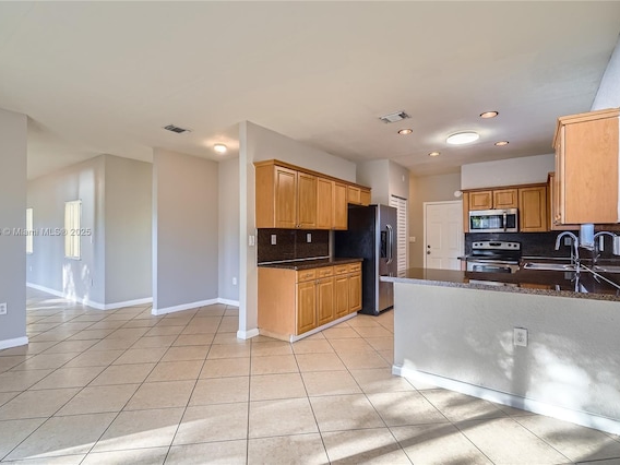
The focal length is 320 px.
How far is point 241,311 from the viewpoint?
398 centimetres

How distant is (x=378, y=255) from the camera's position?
206 inches

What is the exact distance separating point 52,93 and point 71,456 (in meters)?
3.22

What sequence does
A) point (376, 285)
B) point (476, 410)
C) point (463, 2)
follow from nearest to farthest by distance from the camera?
point (463, 2)
point (476, 410)
point (376, 285)

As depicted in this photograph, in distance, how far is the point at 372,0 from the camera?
1.96 meters

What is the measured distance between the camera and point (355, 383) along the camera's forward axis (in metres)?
2.76

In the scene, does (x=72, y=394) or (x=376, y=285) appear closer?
(x=72, y=394)

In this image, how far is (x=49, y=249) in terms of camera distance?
7.03 metres

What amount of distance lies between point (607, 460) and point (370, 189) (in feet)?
15.4

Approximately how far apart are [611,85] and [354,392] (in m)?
3.18

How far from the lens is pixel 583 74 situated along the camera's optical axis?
2.92 metres

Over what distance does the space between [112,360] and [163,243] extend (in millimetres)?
2303

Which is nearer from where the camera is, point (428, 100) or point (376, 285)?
point (428, 100)

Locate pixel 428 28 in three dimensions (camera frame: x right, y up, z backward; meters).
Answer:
(0.80, 1.39, -2.23)

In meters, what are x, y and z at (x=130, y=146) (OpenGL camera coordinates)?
(-2.87, 1.37, -5.07)

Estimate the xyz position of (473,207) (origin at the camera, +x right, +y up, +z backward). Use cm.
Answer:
(305, 46, -616)

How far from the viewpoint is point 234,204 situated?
19.2 feet

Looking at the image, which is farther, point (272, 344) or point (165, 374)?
point (272, 344)

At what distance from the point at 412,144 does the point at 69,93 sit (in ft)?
14.4

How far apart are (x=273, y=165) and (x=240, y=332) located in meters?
2.09

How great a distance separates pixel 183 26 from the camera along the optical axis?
2.16m

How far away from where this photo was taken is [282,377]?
2.89 m

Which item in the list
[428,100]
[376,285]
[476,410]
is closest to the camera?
[476,410]
